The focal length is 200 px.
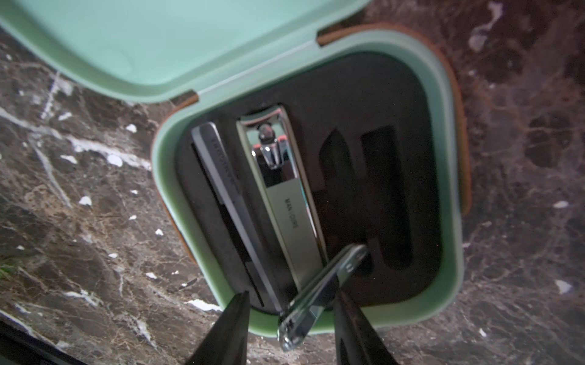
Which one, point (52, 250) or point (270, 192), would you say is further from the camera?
point (52, 250)

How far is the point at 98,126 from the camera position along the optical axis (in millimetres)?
100

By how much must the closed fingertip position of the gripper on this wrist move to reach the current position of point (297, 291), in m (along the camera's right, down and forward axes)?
(0.003, -0.005, 0.002)

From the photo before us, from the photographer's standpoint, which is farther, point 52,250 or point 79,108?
point 52,250

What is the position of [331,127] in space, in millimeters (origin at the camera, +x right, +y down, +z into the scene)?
(15, -20, 72)

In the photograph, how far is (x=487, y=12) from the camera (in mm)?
66

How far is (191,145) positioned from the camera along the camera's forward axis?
7.9 cm

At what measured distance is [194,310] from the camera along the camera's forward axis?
136mm

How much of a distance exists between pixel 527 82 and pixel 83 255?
23.8cm

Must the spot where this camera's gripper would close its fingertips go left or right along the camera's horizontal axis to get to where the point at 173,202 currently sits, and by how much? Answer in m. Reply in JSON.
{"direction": "left", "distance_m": 0.049}

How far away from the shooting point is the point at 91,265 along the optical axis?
0.136m

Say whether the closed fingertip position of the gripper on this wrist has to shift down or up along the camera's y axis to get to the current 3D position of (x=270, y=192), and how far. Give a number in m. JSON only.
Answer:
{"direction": "up", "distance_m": 0.049}

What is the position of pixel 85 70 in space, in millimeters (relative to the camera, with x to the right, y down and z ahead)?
(-91, -48, 90)

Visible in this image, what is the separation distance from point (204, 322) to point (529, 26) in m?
0.204

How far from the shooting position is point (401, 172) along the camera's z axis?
2.98 inches

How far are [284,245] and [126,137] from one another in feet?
0.297

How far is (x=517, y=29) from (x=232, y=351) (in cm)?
13.7

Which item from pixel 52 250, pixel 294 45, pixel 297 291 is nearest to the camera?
pixel 294 45

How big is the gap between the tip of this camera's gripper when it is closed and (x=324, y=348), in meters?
0.061

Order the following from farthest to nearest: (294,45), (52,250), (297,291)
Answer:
1. (52,250)
2. (297,291)
3. (294,45)

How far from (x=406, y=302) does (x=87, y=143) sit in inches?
6.74

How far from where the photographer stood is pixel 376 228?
3.38 inches

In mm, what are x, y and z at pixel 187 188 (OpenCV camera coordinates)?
(-43, 0, 86)

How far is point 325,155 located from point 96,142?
11.5cm

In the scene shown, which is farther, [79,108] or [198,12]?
[79,108]

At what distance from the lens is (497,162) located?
0.264 feet

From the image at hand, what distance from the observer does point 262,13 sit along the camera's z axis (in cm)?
7.1
